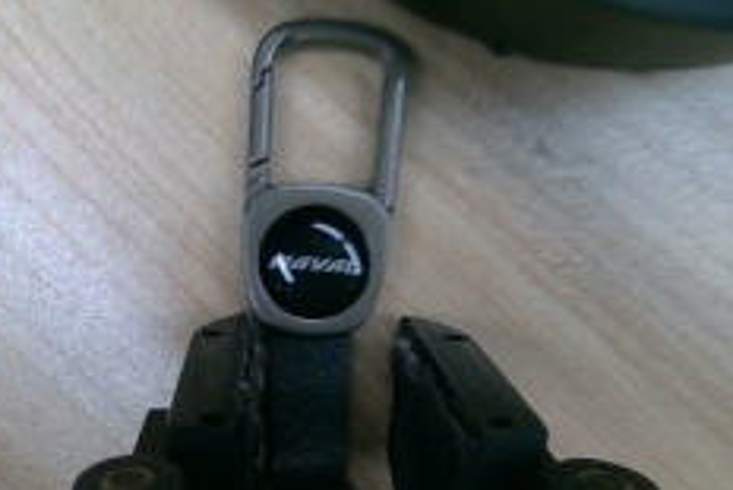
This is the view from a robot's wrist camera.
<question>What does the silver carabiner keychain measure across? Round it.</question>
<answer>Approximately 0.02 m.</answer>
